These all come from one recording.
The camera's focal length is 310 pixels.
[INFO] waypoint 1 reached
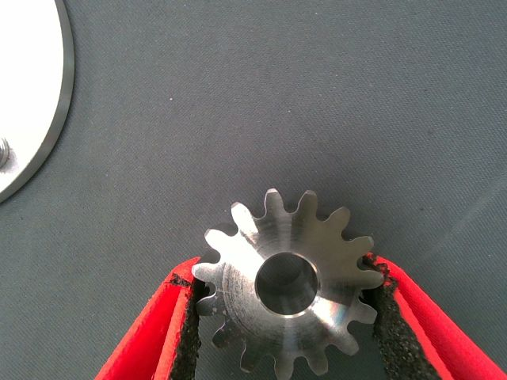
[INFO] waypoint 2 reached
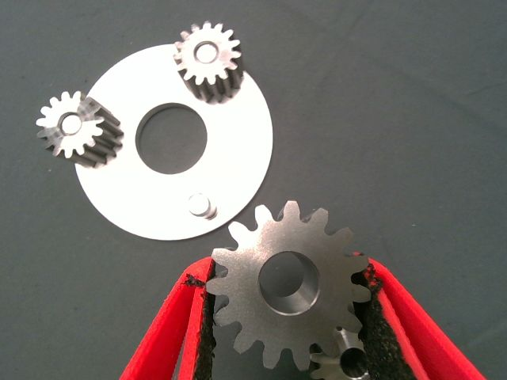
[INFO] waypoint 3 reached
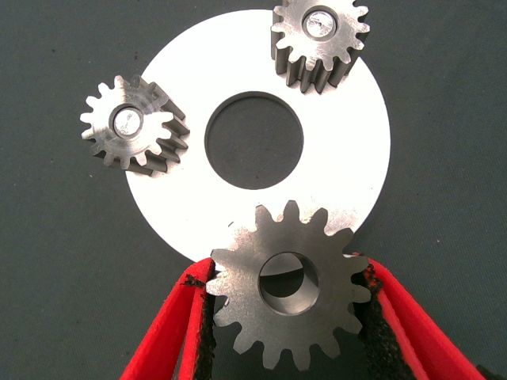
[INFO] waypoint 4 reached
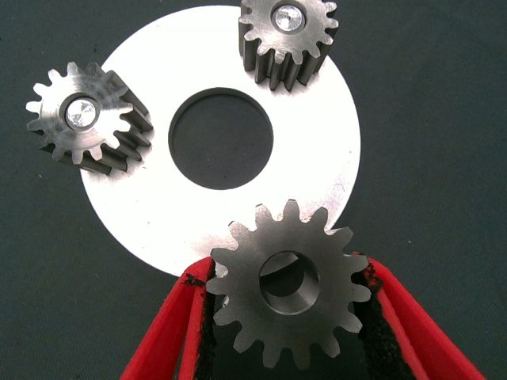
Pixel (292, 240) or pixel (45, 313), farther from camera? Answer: pixel (45, 313)
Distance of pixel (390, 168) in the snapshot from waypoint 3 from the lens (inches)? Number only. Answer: 6.3
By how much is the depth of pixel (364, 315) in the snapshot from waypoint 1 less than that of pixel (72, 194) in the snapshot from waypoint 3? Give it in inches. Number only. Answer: 3.7
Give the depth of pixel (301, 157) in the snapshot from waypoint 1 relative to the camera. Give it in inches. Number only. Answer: 4.9
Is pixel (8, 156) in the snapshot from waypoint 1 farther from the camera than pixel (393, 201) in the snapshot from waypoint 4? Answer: No
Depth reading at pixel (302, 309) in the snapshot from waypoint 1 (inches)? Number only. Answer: 3.0
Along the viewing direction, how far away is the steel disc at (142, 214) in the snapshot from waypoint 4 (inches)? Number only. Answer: 5.7
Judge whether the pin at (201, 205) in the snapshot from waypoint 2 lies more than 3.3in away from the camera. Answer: Yes
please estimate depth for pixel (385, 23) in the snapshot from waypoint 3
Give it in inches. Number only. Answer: 6.6
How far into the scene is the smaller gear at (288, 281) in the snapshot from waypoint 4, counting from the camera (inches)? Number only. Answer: 5.7
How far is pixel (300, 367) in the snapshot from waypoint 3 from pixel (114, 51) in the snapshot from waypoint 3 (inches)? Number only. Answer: 7.1
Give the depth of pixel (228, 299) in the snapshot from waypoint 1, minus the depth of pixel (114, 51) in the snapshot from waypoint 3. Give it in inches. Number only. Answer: -3.8
